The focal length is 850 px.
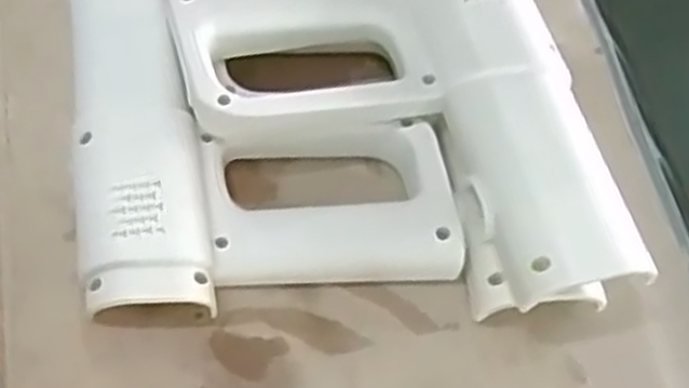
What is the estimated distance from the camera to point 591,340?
1.394 ft

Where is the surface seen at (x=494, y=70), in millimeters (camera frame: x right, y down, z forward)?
(68, -57, 414)

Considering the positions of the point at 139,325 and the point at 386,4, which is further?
the point at 386,4

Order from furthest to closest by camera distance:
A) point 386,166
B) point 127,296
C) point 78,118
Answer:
point 386,166 > point 78,118 > point 127,296

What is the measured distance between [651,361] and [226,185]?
0.719 ft

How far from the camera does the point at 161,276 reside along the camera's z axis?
0.379 meters

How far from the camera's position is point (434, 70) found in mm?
423

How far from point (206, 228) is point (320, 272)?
5.9 centimetres

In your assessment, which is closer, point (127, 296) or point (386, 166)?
point (127, 296)

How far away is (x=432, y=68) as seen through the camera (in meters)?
0.423

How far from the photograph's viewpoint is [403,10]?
1.451 ft

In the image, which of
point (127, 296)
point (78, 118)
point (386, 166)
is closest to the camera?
point (127, 296)

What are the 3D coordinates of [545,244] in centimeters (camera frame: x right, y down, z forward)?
(8.5, 2.2, 38.4)

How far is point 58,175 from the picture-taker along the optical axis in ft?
1.343

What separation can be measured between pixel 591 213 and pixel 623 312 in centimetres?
7.0

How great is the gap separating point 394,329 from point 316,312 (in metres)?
0.038

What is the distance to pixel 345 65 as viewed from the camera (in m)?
0.473

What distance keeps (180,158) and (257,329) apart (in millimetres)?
91

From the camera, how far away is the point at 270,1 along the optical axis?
43.6cm

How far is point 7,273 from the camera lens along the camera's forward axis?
0.399 m

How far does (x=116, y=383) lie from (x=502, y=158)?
0.207 meters

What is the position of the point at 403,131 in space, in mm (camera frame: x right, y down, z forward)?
(28, -31, 434)
